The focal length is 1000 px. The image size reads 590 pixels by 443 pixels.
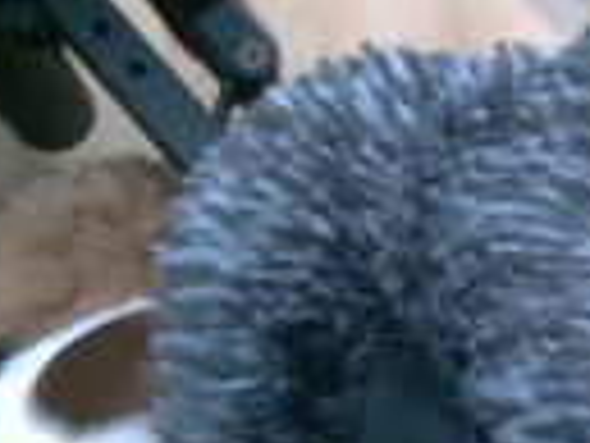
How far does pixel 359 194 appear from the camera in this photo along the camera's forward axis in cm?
10.3

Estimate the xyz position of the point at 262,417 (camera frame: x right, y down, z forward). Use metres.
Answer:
(-0.003, 0.020, 0.104)

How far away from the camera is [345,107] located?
10.7cm

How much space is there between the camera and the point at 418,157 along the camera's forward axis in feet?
0.336

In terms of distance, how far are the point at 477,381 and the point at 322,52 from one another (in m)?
0.268

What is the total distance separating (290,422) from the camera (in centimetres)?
10.4

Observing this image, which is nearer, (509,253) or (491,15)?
(509,253)

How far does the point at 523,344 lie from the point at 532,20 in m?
0.284

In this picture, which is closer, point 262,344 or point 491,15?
point 262,344

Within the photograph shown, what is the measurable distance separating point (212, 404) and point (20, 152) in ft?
0.755

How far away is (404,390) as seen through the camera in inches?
3.46

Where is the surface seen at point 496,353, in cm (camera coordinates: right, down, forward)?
(1.8, 1.2, 8.5)

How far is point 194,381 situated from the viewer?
0.345 feet

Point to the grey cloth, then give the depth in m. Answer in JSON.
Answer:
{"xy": [519, 276], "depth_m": 0.087}

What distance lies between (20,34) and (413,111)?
111mm

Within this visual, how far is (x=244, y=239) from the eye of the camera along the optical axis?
0.104 m

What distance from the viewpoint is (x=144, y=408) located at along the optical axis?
12.9cm
